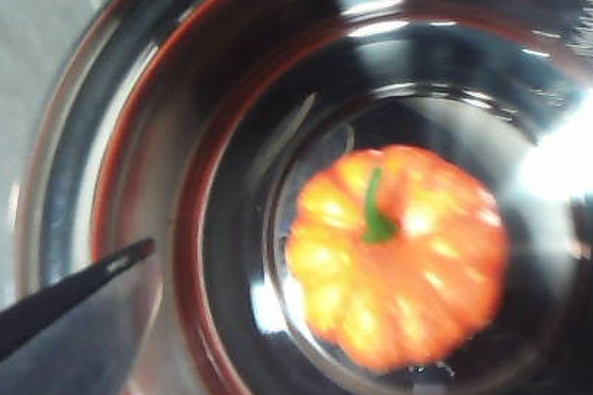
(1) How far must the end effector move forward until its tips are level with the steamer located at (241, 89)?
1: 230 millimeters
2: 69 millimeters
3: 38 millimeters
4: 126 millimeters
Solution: 4
